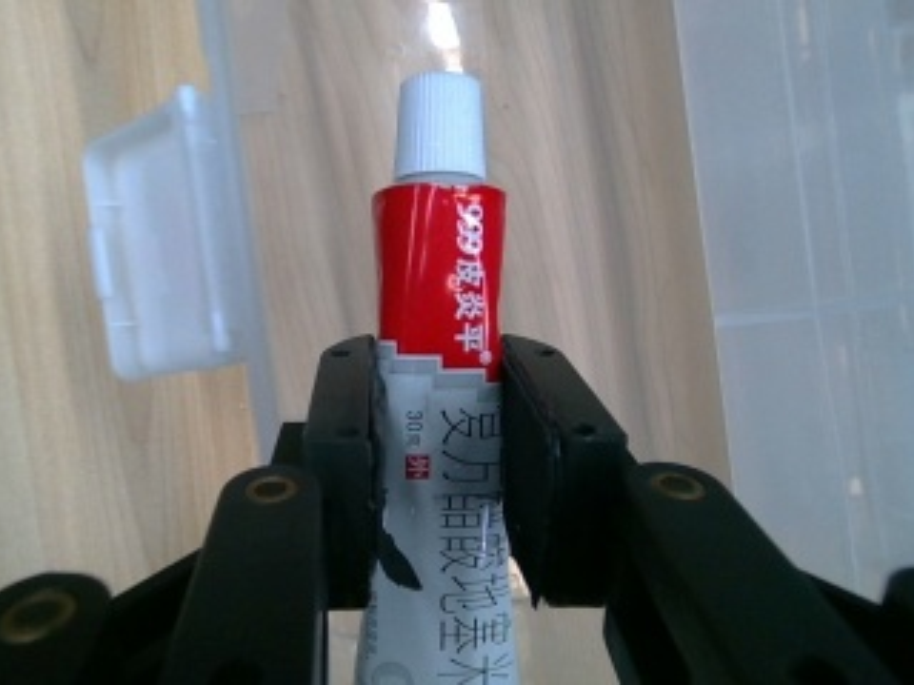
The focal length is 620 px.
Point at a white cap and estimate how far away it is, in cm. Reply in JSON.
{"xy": [441, 129], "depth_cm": 8.8}
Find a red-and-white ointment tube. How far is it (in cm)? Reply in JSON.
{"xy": [435, 637], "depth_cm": 8.5}
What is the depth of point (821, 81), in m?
0.30
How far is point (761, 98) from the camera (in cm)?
28.9
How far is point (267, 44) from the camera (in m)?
0.24
